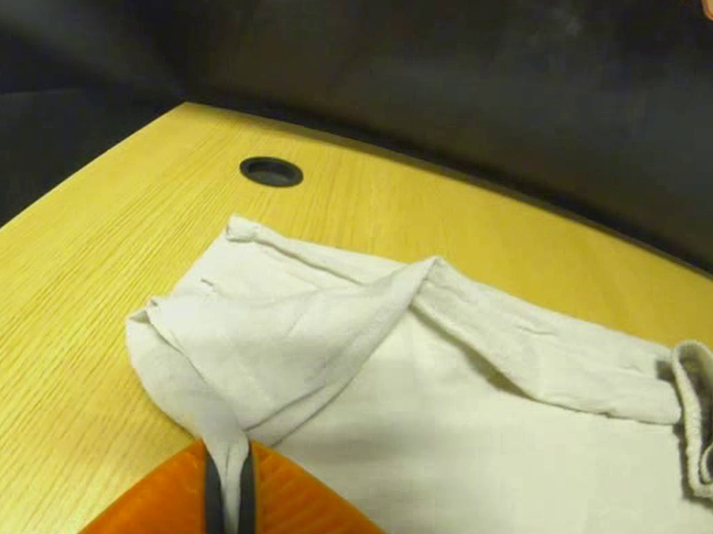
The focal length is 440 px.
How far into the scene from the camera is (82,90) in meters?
0.34

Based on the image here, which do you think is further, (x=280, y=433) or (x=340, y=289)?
(x=340, y=289)

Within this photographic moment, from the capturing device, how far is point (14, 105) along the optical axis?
30.9 centimetres

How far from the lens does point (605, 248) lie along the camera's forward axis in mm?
432

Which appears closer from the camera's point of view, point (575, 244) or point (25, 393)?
point (25, 393)

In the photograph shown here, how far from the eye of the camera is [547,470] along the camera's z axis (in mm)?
176

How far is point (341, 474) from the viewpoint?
0.484 feet

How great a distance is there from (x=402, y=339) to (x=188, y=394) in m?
0.11

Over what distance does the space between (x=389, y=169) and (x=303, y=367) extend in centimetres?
28.2

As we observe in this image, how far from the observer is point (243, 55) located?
0.35 m

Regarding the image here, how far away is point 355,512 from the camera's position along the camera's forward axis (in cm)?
9.9

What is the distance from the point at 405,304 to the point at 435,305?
0.78 inches

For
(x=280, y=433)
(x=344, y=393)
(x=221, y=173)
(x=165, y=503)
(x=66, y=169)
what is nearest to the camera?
(x=165, y=503)

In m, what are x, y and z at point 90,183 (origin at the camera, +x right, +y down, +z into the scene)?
(-0.183, -0.068, 0.258)

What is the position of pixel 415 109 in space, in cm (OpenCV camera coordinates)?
(6.4, -17.0, 39.8)

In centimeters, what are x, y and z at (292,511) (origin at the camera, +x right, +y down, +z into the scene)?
(-1.2, 7.2, 9.6)

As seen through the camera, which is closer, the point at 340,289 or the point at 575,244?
the point at 340,289

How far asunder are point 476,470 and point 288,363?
0.329 ft

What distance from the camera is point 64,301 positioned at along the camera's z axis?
17.1 centimetres

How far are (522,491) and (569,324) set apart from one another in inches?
5.78

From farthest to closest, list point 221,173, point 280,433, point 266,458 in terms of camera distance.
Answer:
point 221,173, point 280,433, point 266,458

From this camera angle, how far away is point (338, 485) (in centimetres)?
14.3

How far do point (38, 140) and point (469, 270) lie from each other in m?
0.43
